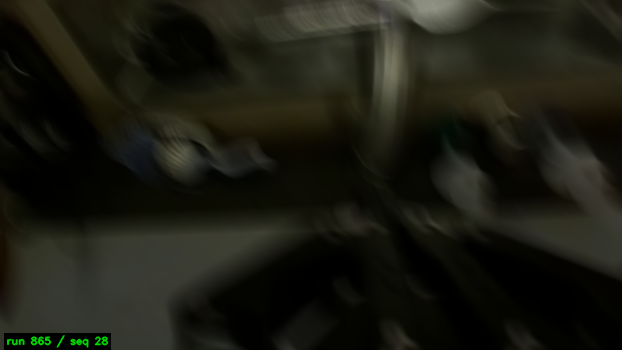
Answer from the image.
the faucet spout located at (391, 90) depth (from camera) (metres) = 0.277
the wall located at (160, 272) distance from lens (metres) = 0.538
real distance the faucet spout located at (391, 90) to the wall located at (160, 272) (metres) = 0.445
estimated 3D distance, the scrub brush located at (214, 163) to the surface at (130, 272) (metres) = 0.211
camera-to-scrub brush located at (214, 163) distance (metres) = 0.534
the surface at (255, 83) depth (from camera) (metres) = 0.540
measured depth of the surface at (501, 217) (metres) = 0.512
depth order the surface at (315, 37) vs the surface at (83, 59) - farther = surface at (315, 37)
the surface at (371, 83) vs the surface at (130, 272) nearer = surface at (371, 83)
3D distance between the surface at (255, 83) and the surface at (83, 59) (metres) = 0.228
